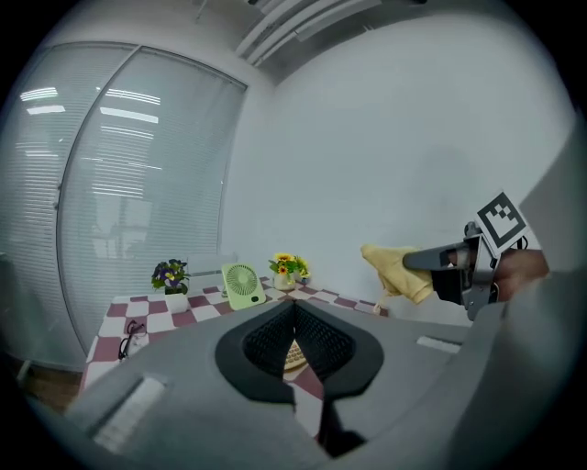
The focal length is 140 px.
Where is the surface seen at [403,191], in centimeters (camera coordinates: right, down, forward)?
(40.9, -15.8, 42.4)

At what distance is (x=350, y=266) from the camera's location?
54.4 cm

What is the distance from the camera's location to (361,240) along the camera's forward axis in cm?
52.1

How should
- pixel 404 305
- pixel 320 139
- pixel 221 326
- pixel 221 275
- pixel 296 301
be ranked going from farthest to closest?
pixel 221 275 → pixel 320 139 → pixel 404 305 → pixel 296 301 → pixel 221 326

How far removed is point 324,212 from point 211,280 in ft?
2.62

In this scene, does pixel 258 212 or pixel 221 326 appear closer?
pixel 221 326

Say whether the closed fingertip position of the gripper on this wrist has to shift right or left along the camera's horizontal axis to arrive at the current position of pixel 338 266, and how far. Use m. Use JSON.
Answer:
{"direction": "right", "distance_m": 0.190}

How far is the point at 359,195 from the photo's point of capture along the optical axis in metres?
0.53

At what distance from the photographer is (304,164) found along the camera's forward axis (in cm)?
67.7

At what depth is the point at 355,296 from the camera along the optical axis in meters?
0.52

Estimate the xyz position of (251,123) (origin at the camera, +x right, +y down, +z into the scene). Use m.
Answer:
(-0.351, -0.938, 0.968)

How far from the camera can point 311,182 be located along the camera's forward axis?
0.65 meters

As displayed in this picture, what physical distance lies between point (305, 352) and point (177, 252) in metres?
0.94

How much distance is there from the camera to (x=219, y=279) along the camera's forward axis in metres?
0.84

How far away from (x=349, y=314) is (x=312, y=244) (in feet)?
1.87

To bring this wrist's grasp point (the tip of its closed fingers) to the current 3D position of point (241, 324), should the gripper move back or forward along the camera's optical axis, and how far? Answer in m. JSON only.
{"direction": "back", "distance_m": 0.042}

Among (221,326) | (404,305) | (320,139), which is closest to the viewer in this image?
(221,326)

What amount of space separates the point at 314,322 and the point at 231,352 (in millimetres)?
53

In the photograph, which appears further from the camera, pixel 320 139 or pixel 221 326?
pixel 320 139

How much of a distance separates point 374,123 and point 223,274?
0.88 meters

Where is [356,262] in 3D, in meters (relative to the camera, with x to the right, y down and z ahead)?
(0.258, 0.120, 0.530)

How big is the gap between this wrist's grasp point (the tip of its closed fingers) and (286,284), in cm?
48.3

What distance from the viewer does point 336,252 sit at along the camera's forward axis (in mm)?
583

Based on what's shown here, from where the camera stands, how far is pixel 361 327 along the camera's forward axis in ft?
0.21

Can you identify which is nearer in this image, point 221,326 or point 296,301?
point 221,326

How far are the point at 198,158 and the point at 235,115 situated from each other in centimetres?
52.2

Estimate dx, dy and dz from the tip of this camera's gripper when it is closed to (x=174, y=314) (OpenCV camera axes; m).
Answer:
(-0.333, 0.168, 0.168)
